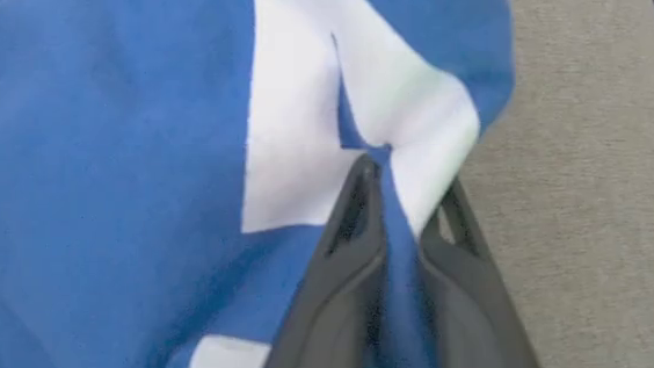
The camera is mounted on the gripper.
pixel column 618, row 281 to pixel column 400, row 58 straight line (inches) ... 8
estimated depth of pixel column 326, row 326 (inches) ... 3
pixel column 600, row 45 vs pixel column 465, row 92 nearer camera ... pixel column 465, row 92
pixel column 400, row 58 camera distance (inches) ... 3
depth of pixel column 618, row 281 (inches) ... 9
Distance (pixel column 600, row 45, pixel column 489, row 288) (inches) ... 9
